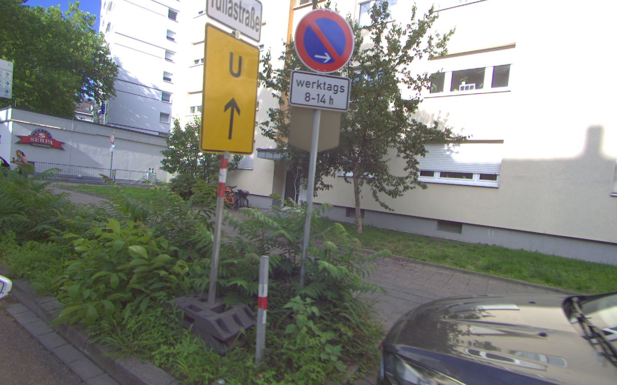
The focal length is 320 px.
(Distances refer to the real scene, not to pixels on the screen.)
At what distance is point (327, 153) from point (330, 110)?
18.5 inches

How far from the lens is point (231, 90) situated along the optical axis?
8.07 feet

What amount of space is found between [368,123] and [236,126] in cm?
130

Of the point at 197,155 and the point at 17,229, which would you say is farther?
the point at 197,155

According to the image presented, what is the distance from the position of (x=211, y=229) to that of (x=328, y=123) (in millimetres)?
6554

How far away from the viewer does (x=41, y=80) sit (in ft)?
95.1

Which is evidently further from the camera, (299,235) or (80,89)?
(80,89)

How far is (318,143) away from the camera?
3120 millimetres

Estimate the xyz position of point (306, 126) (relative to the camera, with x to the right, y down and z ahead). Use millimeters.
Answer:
(-36, -694, 3071)

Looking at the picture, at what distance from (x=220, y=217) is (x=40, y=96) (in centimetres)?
2891

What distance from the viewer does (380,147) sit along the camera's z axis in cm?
744

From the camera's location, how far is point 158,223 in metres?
4.17

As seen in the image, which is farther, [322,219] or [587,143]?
[322,219]

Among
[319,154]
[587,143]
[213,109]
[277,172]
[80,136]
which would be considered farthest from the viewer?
[80,136]

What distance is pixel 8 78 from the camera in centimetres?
878

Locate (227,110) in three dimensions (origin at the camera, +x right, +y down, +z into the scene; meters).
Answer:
(-0.64, -0.68, 2.46)

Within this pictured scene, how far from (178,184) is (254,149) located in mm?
12065

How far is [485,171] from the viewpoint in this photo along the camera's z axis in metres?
9.77

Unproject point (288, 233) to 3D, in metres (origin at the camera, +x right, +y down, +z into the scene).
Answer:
(-0.59, 0.87, 8.82)

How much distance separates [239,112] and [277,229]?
6.64 m

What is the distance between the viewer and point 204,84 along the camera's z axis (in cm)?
228

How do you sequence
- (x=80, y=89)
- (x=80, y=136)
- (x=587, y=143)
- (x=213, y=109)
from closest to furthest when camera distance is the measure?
(x=213, y=109), (x=587, y=143), (x=80, y=136), (x=80, y=89)

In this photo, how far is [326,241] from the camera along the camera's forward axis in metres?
8.13
